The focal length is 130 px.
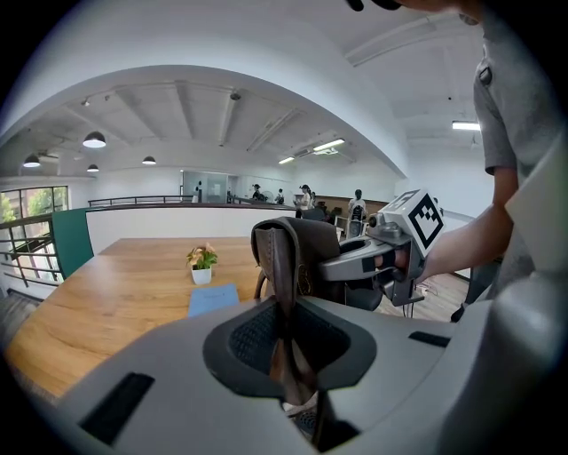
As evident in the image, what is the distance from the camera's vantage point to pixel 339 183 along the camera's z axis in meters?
4.469

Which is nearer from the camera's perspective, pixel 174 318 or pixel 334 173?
pixel 174 318

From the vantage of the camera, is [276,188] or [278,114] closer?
[278,114]

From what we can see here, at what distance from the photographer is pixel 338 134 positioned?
10.381 ft

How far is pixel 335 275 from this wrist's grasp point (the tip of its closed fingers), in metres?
0.053

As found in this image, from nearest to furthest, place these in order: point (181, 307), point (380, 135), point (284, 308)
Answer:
point (284, 308), point (181, 307), point (380, 135)

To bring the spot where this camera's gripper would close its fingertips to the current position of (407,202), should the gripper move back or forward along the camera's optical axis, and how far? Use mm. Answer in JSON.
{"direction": "forward", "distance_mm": 41}

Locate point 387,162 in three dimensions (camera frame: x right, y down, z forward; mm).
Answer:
(2043, -1280, 2109)

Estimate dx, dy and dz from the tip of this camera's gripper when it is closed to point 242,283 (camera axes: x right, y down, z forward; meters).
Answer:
(-0.167, 0.167, 0.372)

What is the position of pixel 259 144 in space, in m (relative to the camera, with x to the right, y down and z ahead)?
(-0.896, -3.038, 4.436)

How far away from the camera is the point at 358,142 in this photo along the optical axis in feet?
5.676

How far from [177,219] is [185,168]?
203.52 inches

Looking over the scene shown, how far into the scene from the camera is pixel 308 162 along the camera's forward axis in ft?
18.197

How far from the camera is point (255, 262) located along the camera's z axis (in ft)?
2.190

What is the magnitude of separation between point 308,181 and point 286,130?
2384mm

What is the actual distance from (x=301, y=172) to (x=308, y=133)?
73.32 inches

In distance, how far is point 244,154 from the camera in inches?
201.83

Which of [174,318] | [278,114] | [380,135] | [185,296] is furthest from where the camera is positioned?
[278,114]

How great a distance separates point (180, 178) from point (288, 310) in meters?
6.127

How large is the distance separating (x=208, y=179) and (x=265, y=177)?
2480 millimetres

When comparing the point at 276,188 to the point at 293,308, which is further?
the point at 276,188

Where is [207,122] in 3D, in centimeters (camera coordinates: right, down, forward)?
(-242.2, -331.1, 324.8)

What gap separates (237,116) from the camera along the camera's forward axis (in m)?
3.085

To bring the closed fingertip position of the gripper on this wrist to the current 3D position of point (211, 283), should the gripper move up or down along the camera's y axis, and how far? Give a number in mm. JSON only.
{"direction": "down", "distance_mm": 159}

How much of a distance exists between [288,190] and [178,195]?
447.4 centimetres

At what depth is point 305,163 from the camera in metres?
5.628

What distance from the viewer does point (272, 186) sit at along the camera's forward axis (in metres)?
5.693
